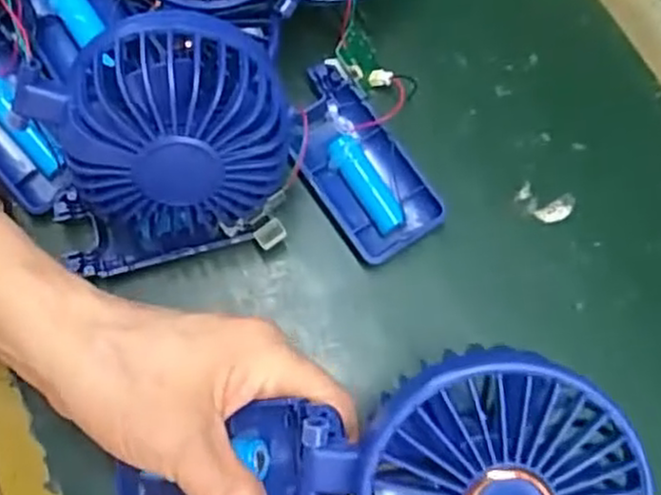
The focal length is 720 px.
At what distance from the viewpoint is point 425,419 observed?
0.709 ft

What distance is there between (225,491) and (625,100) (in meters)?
0.264

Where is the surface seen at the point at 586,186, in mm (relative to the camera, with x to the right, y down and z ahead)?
(119, -29, 344)

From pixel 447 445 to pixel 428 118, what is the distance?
0.180 m

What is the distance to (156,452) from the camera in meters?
0.219

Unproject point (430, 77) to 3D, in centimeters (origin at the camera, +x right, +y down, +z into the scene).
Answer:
(4.8, -8.3, 35.3)

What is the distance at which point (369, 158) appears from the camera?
1.094ft

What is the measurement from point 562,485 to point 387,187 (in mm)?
156

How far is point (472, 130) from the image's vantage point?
0.350m

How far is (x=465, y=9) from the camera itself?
36.8cm

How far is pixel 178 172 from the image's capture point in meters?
0.261

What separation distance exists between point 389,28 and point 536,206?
114 mm

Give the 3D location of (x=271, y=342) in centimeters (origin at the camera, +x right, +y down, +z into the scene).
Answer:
(-2.1, 3.3, 24.6)

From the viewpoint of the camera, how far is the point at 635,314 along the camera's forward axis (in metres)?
0.332

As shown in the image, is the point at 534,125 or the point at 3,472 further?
the point at 534,125

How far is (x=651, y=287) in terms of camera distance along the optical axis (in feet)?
1.098

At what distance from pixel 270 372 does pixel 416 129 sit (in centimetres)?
15.6

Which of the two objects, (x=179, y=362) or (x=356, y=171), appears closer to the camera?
(x=179, y=362)

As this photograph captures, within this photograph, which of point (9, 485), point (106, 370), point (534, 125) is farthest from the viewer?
point (534, 125)

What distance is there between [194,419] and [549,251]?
19.1 cm

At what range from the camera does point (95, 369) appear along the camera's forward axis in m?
0.221

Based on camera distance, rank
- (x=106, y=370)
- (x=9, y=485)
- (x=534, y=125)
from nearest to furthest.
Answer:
(x=106, y=370) < (x=9, y=485) < (x=534, y=125)

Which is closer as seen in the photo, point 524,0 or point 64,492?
point 64,492
